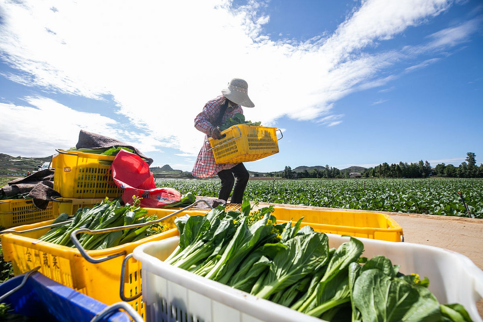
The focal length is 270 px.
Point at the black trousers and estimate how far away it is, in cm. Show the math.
Pixel: (230, 182)
Edges: (225, 201), (239, 163)
Apparent size = √((239 − 225)² + (201 − 163)²) = 40 px
Real size ≈ 33.1 cm
Depth = focal length × real size ÷ apparent size = 270 × 33.1 ÷ 40 = 223.4 cm
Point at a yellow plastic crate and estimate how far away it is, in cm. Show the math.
Pixel: (344, 223)
Edges: (273, 212), (401, 231)
Apparent size = √((401 − 273)² + (231 − 212)²) = 129 px
Real size ≈ 59.6 cm
Depth = focal length × real size ÷ apparent size = 270 × 59.6 ÷ 129 = 124.7 cm
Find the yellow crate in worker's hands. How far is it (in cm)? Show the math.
Pixel: (245, 144)
Edges: (210, 149), (280, 137)
Apparent size = √((280 − 210)² + (149 − 137)²) = 71 px
Real size ≈ 53.0 cm
Depth = focal length × real size ÷ apparent size = 270 × 53.0 ÷ 71 = 201.5 cm
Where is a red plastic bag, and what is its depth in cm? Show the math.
Pixel: (139, 181)
Edges: (114, 160), (166, 204)
Apparent size = √((166 − 114)² + (204 − 160)²) = 68 px
Real size ≈ 42.3 cm
Depth = focal length × real size ÷ apparent size = 270 × 42.3 ÷ 68 = 168.0 cm
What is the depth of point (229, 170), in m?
2.280
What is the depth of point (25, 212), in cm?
208.2
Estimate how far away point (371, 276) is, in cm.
58.0
